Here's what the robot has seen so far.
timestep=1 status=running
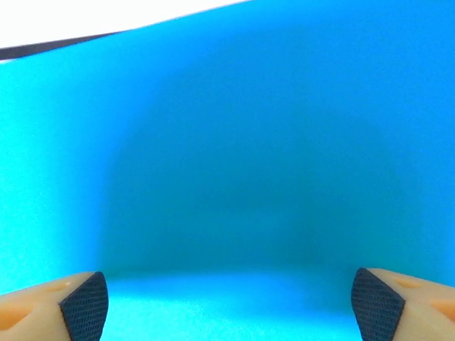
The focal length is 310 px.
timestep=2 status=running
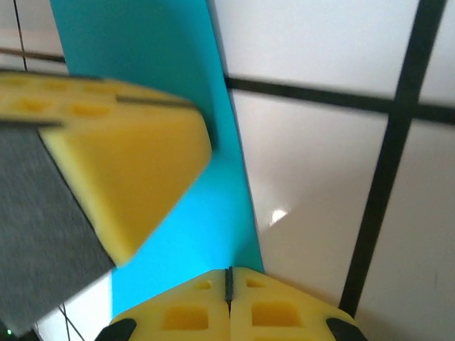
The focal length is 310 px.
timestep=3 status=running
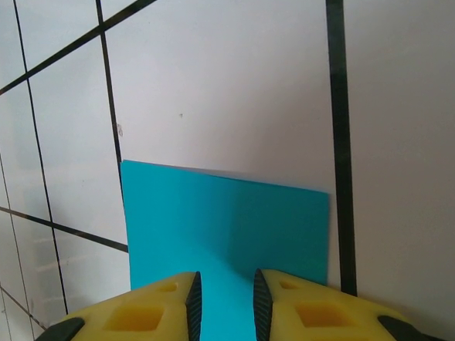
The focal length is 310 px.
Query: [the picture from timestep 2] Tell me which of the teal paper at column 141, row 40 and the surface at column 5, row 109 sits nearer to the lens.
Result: The surface at column 5, row 109 is in front.
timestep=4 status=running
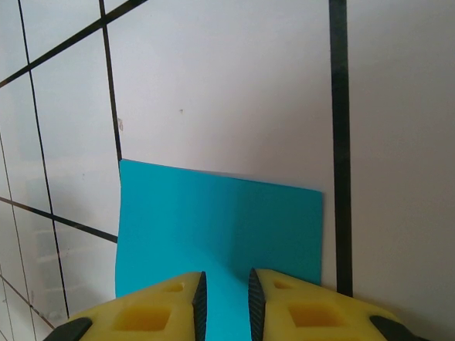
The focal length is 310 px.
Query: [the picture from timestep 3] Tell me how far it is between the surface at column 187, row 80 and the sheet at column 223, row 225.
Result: My estimate is 4.9 cm.
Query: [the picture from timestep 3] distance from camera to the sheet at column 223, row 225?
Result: 10.1 cm, roughly.
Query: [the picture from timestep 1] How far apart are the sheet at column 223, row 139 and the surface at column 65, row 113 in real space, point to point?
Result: Around 5.3 cm, point to point.
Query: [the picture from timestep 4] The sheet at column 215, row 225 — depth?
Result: Approximately 10.2 cm.
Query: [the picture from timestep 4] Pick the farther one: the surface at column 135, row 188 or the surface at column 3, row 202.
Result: The more distant is the surface at column 3, row 202.
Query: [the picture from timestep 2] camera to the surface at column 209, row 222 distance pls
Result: 9.7 cm.
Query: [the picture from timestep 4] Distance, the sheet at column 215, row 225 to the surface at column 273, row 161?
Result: Roughly 3.2 cm in a straight line.
